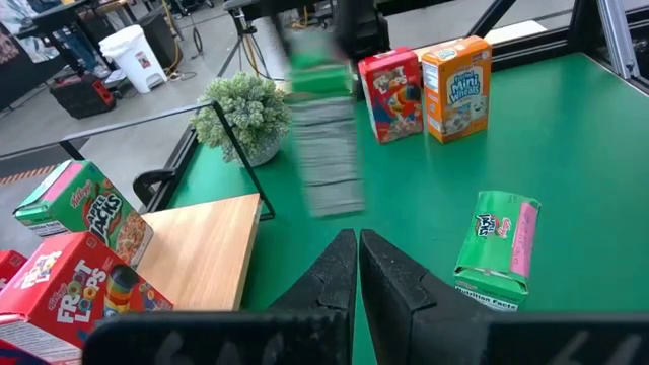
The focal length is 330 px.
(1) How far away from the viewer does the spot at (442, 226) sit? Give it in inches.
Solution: 14.5in.
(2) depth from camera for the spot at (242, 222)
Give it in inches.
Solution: 15.4in.
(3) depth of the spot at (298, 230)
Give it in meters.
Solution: 0.419m.
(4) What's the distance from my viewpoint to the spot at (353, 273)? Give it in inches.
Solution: 2.9in.
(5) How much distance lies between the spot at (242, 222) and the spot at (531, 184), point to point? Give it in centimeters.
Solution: 34.1cm.
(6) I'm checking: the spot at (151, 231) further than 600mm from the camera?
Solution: No.
